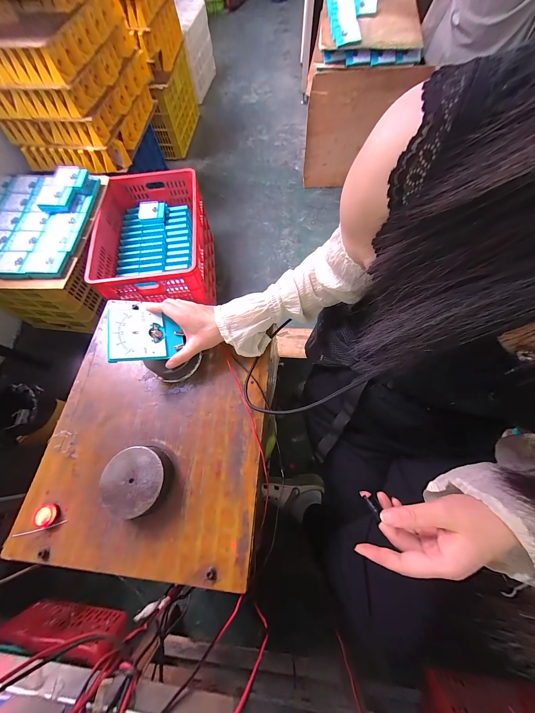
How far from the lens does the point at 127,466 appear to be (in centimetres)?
35.7

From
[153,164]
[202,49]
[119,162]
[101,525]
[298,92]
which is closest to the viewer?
[101,525]

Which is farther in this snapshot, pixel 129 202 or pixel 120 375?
pixel 129 202

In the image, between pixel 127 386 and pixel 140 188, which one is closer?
pixel 127 386

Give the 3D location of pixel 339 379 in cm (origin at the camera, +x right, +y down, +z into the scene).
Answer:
(13.2, 4.2, 44.5)

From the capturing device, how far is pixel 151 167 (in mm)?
1312

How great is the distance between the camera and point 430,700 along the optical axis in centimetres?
55.6

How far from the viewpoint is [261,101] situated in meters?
1.779

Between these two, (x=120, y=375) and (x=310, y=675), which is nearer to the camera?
(x=120, y=375)

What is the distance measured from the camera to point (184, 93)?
147.6 cm

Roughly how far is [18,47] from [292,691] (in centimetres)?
187.6

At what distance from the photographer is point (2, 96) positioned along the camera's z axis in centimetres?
83.6

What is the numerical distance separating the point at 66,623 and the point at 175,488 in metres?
0.661

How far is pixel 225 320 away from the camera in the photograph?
401mm

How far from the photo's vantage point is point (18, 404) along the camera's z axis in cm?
91.9

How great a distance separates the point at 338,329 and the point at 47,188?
1.205 metres

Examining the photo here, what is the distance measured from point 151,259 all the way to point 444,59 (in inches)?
69.19

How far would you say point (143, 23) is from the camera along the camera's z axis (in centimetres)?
112.9

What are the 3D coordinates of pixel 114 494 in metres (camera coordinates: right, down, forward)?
(-0.218, 0.197, 0.343)

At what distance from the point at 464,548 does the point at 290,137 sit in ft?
7.137

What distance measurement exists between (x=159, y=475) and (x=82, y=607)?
72.4cm

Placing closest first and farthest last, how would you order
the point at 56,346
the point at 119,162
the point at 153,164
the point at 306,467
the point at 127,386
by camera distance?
1. the point at 127,386
2. the point at 306,467
3. the point at 119,162
4. the point at 56,346
5. the point at 153,164

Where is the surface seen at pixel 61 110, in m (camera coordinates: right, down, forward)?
(-0.746, -0.888, 0.872)
